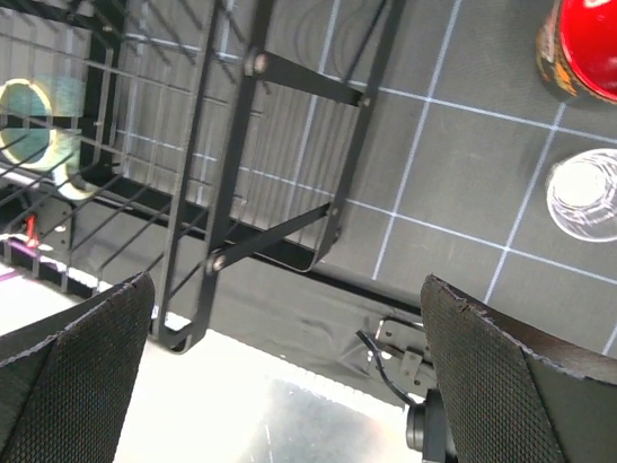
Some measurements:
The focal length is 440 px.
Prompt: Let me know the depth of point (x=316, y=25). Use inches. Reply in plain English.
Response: 16 inches, roughly.

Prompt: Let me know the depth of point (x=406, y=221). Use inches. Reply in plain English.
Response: 17 inches, roughly.

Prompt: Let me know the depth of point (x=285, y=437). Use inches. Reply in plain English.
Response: 21 inches, roughly.

